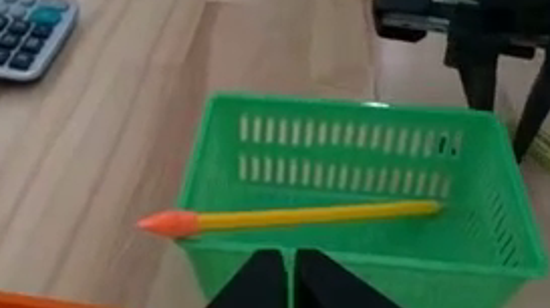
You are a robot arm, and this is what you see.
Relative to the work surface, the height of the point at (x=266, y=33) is 0 centimetres.
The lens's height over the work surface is 25 centimetres.
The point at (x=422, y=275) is 5 centimetres above the work surface.
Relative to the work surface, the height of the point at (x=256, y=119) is 4 centimetres.
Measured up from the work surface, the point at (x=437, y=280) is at 5 centimetres.
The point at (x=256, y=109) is 5 centimetres above the work surface.
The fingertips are 16 centimetres off the work surface.
